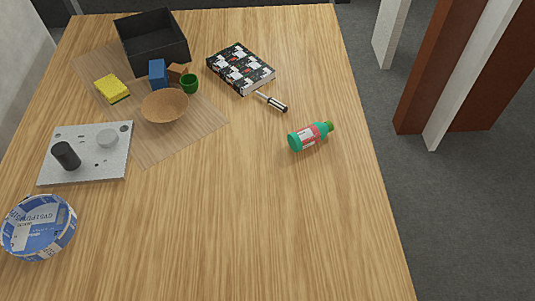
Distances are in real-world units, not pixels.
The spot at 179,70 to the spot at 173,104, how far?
approximately 10.6 cm
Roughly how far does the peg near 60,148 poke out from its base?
approximately 6.5 cm
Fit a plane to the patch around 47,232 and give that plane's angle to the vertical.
approximately 90 degrees
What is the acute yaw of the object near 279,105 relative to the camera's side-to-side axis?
approximately 41 degrees
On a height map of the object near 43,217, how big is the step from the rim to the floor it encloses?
approximately 3.7 cm
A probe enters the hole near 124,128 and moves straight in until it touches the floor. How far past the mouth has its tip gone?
approximately 1.4 cm
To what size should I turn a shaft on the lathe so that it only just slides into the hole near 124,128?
approximately 2.5 cm
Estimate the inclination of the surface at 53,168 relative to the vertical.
approximately 90 degrees
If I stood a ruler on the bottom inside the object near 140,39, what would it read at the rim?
approximately 7.8 cm
